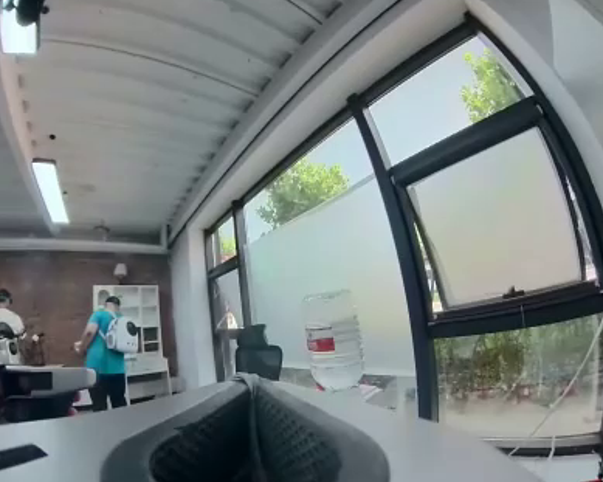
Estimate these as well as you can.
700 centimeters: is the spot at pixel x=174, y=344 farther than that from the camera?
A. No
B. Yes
A
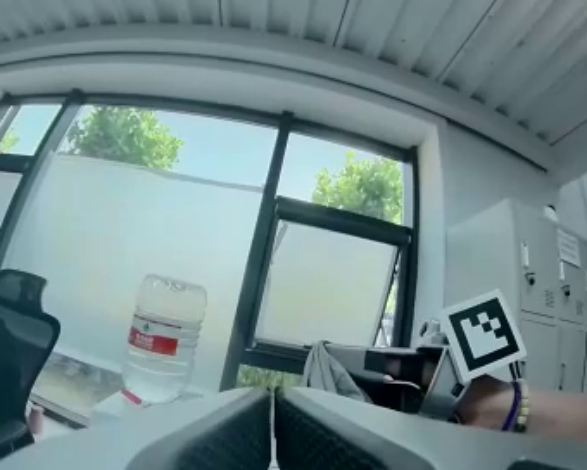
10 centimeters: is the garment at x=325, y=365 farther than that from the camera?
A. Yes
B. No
A
